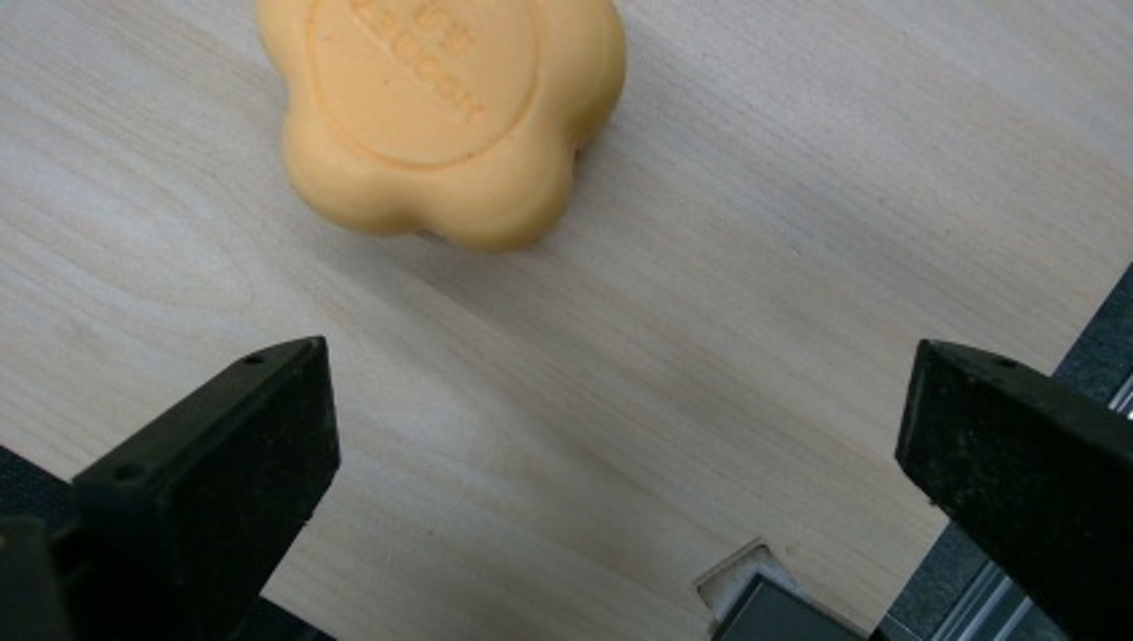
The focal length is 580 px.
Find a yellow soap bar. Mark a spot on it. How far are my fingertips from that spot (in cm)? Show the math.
Where the fingertips would meet: pixel (611, 364), depth ≈ 11.2 cm
Yellow soap bar: pixel (455, 92), depth ≈ 9.4 cm
Forward = object depth - fingertip depth = 9.4 - 11.2 = -1.8 cm
Right of the fingertips ≈ -2.7 cm
Down from the fingertips ≈ -4.5 cm
Straight-line distance = √(forward² + right² + down²) = √((-1.8)² + (-2.7)² + (-4.5)²) = 5.5 cm
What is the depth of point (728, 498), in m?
0.138
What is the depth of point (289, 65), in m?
0.097
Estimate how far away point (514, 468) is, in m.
0.138
